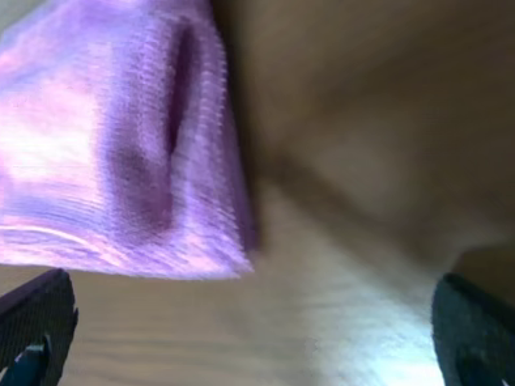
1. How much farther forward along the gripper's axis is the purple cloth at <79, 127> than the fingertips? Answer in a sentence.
Measured along the approach axis, the fingertips are short of the purple cloth at <79, 127> by 8.5 centimetres.
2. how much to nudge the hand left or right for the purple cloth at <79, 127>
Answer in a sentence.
Measured sideways from the fingers, the position of the purple cloth at <79, 127> is 6.9 centimetres left.
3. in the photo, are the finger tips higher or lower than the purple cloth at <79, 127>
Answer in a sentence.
In the photo, the finger tips appear lower than the purple cloth at <79, 127>.
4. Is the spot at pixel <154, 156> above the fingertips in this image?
Yes.
